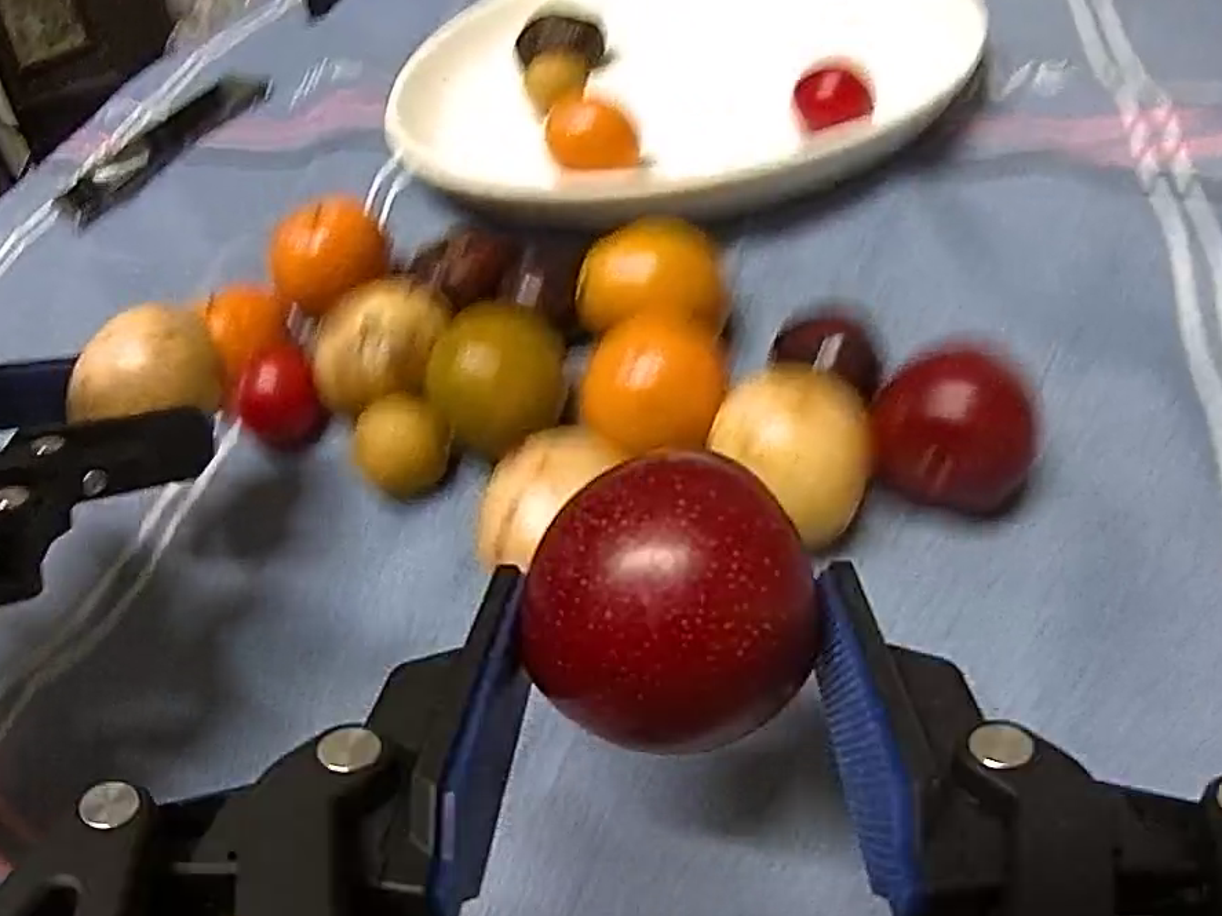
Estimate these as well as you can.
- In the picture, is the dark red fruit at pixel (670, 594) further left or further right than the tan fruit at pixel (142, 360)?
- right
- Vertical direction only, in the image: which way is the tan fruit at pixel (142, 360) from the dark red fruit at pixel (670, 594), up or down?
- up
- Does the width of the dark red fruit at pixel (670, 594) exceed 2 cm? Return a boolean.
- true
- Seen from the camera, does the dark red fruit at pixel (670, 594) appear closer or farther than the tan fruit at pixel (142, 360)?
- closer
